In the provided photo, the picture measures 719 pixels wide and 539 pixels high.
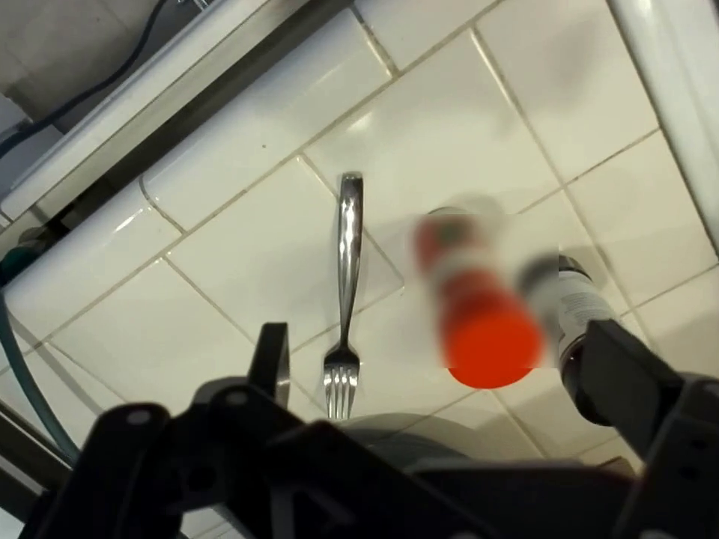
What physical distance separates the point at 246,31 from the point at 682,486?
32.6cm

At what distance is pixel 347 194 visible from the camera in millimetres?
317

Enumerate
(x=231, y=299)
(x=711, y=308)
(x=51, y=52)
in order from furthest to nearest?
(x=51, y=52) → (x=711, y=308) → (x=231, y=299)

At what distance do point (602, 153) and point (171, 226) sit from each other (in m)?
0.255

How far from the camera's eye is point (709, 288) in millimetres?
374

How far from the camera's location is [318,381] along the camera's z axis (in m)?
0.394

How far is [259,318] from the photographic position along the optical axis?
14.35 inches

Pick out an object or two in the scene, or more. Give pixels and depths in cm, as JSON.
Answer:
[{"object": "fork", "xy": [350, 254], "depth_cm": 33.4}, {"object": "dark-capped bottle", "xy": [583, 308], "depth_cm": 30.1}, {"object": "red-capped bottle", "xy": [489, 341], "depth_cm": 23.9}]

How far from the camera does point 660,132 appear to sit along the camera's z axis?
317 millimetres

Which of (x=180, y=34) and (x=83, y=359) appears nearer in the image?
(x=180, y=34)

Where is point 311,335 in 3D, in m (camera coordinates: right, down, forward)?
(-0.033, 0.045, 0.373)

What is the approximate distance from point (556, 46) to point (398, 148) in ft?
0.313

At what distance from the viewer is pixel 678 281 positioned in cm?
37.0

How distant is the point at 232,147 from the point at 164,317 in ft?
0.423

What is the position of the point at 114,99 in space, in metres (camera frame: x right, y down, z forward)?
(-0.156, -0.109, 0.346)

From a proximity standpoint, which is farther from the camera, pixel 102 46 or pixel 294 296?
pixel 102 46

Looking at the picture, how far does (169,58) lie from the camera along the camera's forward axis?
33.4cm

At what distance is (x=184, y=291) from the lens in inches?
13.81
